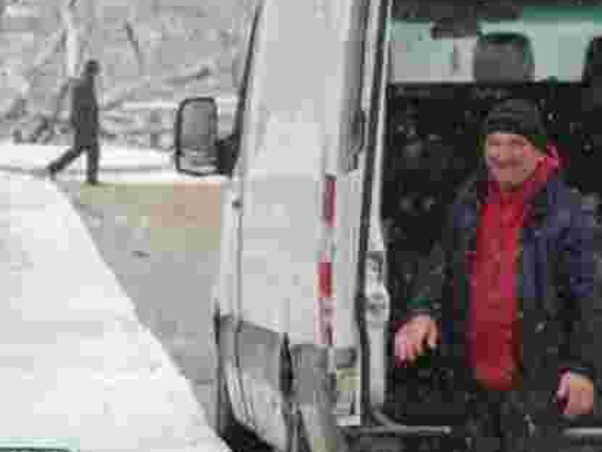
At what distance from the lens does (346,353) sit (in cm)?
1014

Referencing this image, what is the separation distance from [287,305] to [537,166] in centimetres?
134

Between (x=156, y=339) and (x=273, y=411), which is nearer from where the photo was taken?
(x=273, y=411)

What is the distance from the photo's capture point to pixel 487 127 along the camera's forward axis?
10028mm

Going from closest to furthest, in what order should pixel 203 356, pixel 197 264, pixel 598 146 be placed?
pixel 598 146
pixel 203 356
pixel 197 264

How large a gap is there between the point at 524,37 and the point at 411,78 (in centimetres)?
50

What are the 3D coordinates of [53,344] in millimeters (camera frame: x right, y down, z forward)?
(-1326, 635, 18423)

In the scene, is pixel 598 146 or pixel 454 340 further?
pixel 598 146

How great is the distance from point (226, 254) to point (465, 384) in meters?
3.30

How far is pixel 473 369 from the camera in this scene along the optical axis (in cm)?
1011

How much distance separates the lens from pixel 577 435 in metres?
10.2

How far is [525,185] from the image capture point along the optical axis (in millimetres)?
10083

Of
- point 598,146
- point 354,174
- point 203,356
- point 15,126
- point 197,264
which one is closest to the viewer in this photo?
point 354,174

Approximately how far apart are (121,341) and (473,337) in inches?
346

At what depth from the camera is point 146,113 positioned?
66.5 m

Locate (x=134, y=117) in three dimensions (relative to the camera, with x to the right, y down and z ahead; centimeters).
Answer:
(-323, -211, 6712)

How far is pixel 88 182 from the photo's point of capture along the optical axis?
44.6 metres

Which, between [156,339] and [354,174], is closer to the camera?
[354,174]

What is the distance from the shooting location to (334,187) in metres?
10.1

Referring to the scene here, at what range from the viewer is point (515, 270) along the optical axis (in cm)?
1001

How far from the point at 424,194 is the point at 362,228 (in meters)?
2.55

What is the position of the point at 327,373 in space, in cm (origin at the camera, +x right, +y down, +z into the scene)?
(8, 44, 1017)

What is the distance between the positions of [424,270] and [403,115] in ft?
8.11
